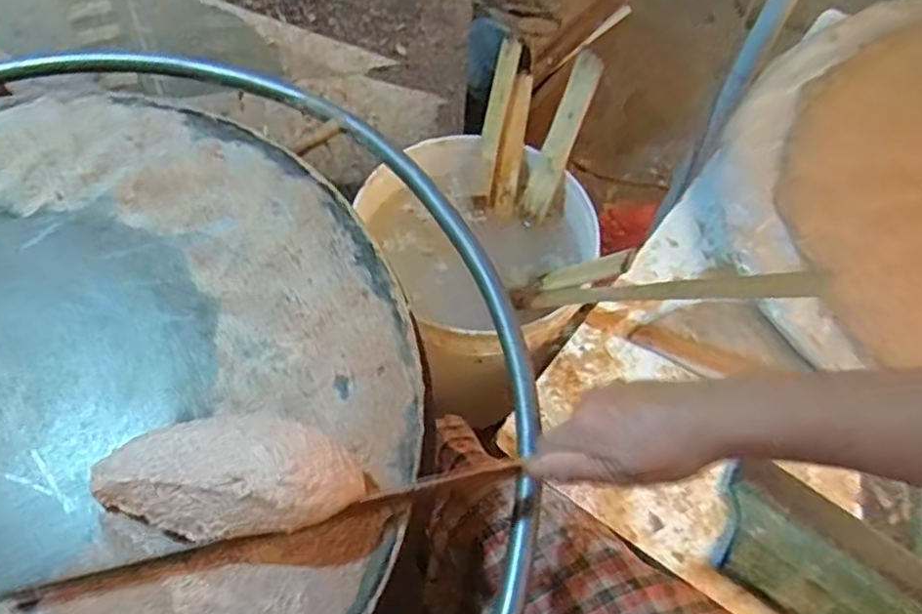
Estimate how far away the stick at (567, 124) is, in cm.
76.6
